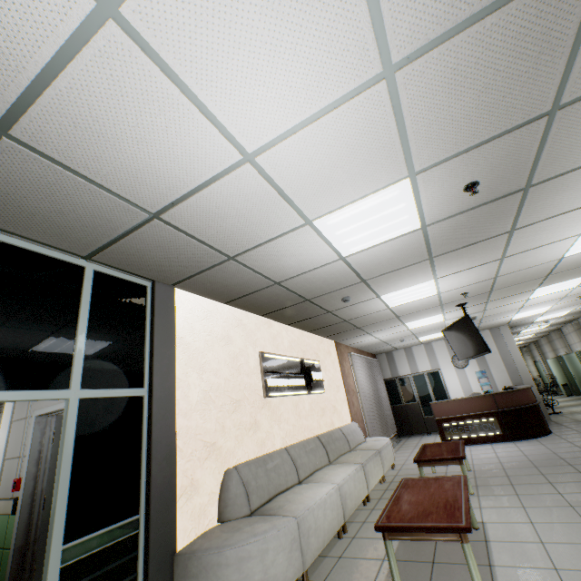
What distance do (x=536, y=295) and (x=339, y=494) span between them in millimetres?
6962

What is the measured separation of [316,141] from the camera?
2.03 meters

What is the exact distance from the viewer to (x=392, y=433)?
1052 centimetres

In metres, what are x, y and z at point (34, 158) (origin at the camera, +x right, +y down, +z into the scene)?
(-1.60, -0.83, 1.82)

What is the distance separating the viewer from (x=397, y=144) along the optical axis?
2170mm

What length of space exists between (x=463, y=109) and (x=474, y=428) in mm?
8565

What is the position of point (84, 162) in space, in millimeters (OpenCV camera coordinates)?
(-1340, -837, 1894)

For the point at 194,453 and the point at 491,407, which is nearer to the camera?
the point at 194,453

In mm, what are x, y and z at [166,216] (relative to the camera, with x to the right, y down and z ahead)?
(-1063, -635, 2492)

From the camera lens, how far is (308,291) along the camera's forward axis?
4.62 meters

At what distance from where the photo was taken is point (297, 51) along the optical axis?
4.93 feet

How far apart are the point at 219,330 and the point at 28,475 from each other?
3.00 meters

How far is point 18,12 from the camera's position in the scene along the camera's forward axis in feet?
3.97

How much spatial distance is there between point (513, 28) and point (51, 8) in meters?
2.24

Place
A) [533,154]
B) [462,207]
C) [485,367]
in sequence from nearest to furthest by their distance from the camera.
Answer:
[533,154] → [462,207] → [485,367]

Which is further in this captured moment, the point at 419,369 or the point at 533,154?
the point at 419,369

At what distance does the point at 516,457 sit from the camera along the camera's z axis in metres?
6.05

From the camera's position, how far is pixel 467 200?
117 inches

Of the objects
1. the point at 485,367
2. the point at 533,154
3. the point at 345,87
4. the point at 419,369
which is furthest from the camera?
the point at 419,369

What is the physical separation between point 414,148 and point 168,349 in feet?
10.3

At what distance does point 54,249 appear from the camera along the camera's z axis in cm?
267

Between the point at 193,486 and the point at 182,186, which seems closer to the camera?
the point at 182,186

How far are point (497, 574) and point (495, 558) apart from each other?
0.89 ft
